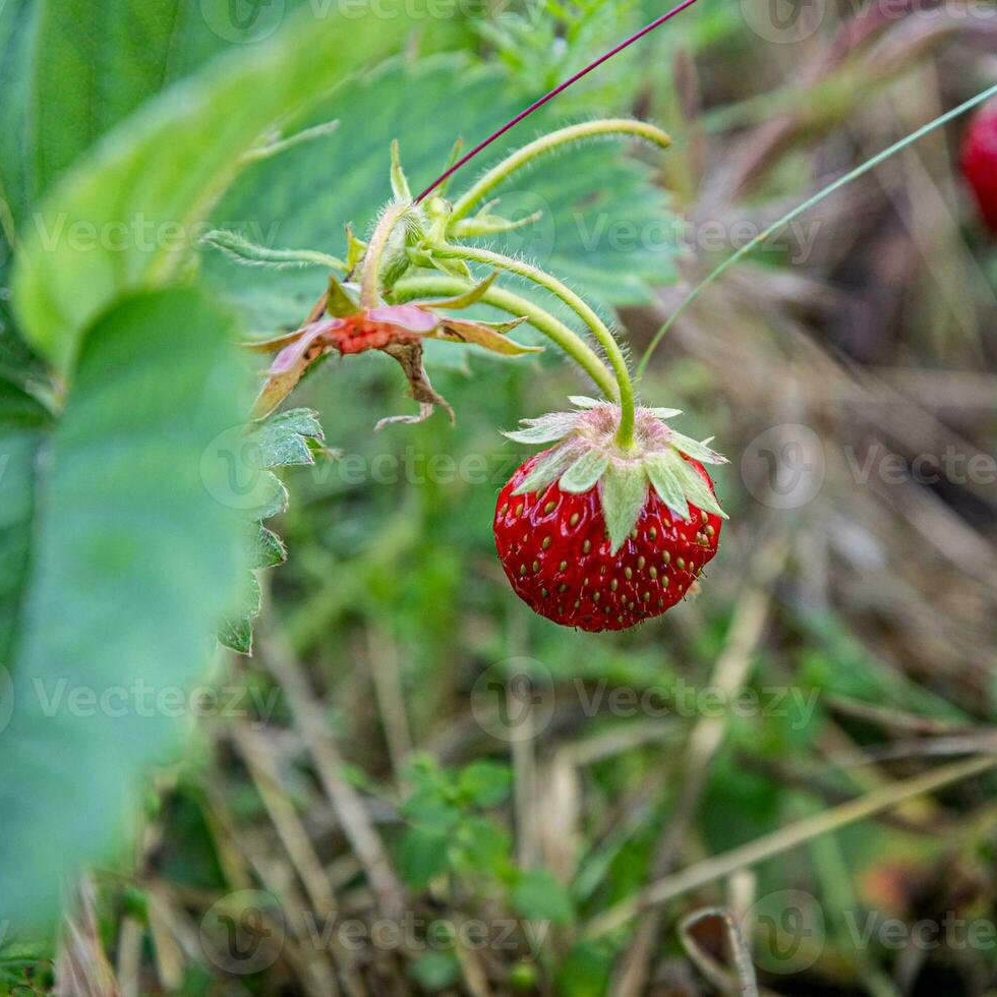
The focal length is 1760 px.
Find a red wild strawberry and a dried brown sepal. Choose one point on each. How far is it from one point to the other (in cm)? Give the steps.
Red wild strawberry: at (605, 518), depth: about 11.6 cm
Dried brown sepal: at (382, 338), depth: about 10.6 cm
Difference across the image: about 1.8 cm
Depth difference = 11.6 - 10.6 = 1.0 cm
Total distance = sqrt(difference across the image^2 + depth difference^2) = sqrt(1.8^2 + 1.0^2) = 2.1 cm
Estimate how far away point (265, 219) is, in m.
0.127
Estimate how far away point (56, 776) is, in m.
0.087
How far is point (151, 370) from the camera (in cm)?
9.5
